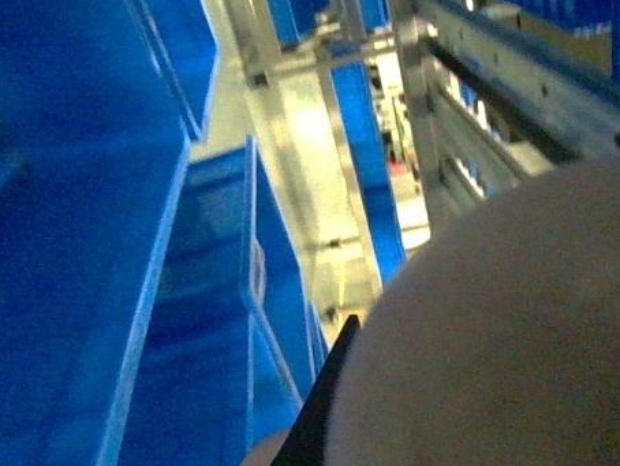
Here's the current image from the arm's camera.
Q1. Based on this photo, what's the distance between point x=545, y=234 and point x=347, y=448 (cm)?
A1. 3.9

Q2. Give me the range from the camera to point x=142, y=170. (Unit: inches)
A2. 19.4

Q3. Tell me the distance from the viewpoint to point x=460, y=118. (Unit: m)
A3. 0.756

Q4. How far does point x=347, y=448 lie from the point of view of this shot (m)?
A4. 0.075

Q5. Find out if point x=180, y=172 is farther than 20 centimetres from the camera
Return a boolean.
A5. True

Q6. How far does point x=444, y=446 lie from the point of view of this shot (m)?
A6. 0.064

